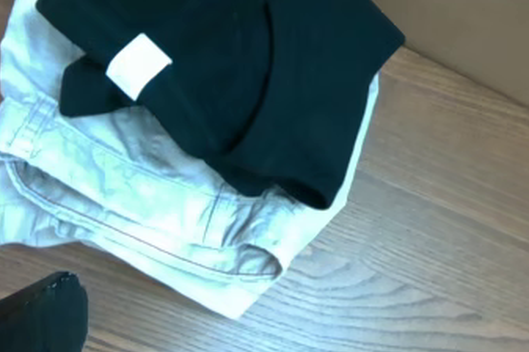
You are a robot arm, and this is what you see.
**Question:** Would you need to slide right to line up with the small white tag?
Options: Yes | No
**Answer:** No

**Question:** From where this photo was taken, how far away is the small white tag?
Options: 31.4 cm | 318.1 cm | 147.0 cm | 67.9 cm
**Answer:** 31.4 cm

